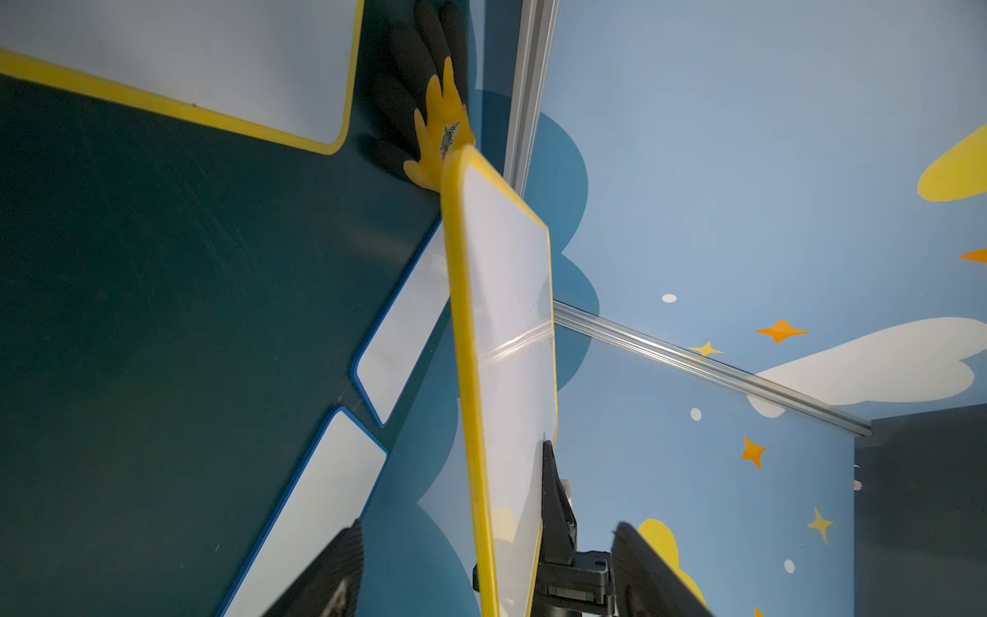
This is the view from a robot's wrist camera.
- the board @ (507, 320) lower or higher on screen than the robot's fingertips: higher
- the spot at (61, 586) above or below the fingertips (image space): below
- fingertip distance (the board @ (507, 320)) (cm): 7.5
